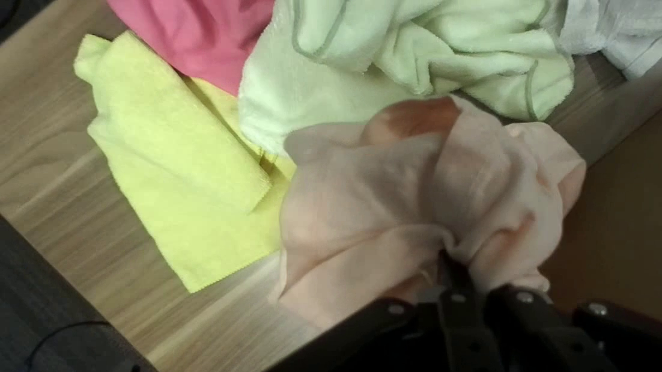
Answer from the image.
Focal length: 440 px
Test: the yellow towel at (201,184) width greater than 27cm? Return JSON.
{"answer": false}

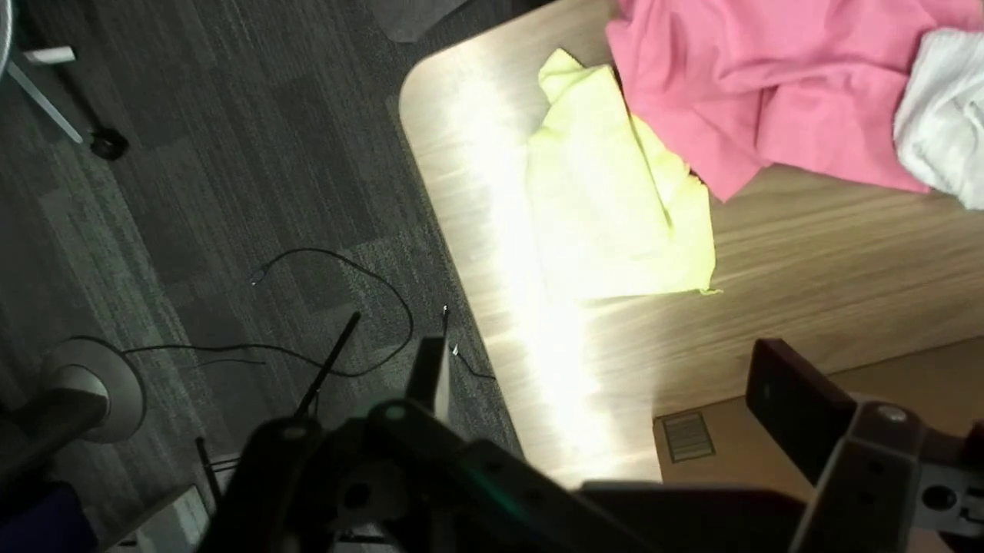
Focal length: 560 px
Test: the yellow cloth towel at (619,208) width greater than 6cm? Return JSON.
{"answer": true}

